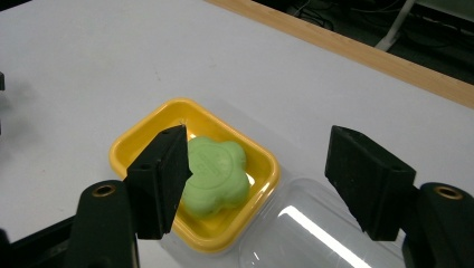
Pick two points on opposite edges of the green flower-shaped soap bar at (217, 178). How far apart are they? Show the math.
Real size ≈ 5.6 cm
Edges: (213, 213), (222, 141)
Size in the image = √((222 - 213)² + (213 - 141)²) = 73 px
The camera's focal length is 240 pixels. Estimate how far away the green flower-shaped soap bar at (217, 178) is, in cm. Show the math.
Distance from the camera = focal length · real size / size in the image = 240 · 5.6 / 73 = 18.4 cm
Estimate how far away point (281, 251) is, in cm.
18.9
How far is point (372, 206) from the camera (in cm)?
7.5
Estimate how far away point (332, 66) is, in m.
0.317
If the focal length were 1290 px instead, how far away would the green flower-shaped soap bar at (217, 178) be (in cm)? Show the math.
Distance from the camera = focal length · real size / size in the image = 1290 · 5.6 / 73 = 99.0 cm
